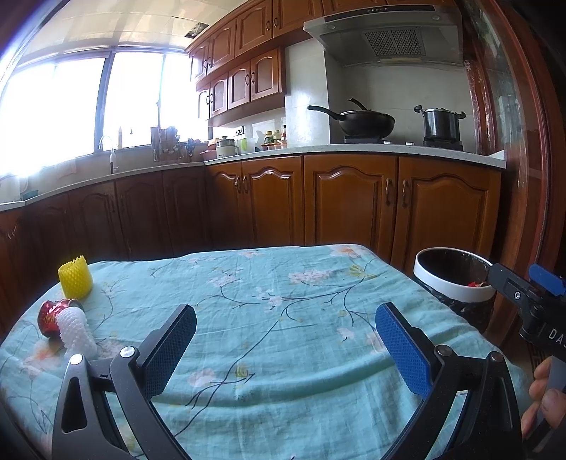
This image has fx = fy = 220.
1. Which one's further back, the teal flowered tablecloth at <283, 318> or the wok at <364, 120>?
the wok
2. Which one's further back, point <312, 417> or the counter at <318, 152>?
the counter at <318, 152>
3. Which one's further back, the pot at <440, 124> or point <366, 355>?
the pot at <440, 124>
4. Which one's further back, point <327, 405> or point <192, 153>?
point <192, 153>
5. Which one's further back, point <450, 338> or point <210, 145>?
point <210, 145>
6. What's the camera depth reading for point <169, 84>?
1634 millimeters
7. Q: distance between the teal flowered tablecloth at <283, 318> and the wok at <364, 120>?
1038 millimeters
